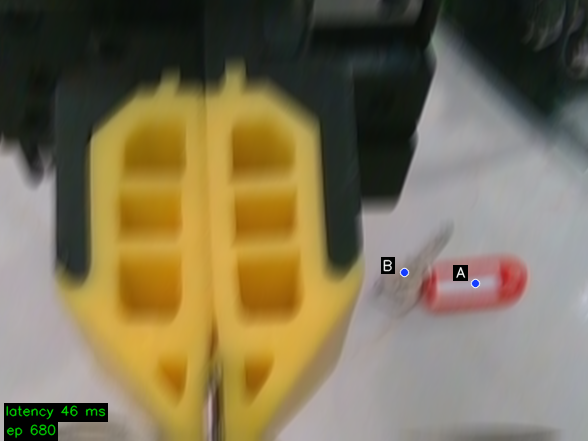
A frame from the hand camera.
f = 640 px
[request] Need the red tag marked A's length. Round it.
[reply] roughly 0.05m
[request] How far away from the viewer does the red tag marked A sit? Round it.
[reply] roughly 0.31m
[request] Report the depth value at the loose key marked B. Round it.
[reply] roughly 0.33m
